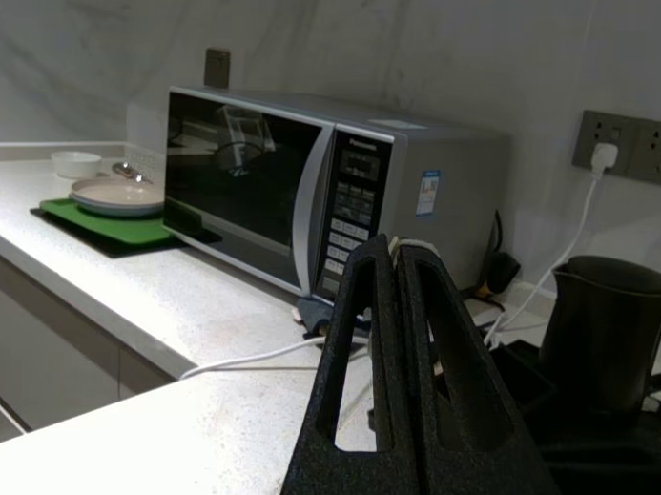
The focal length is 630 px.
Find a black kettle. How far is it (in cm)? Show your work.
Position in the image: (616, 300)
Edge pixels: (611, 415), (637, 265)
Span in pixels = √((637 - 611)² + (415 - 265)²) = 152 px
Actual span ≈ 17.9 cm
Distance from the camera = focal length · actual span / span in pixels = 630 · 17.9 / 152 = 74.2 cm
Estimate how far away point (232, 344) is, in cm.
82.1
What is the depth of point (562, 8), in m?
0.962
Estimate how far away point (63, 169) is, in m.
1.473
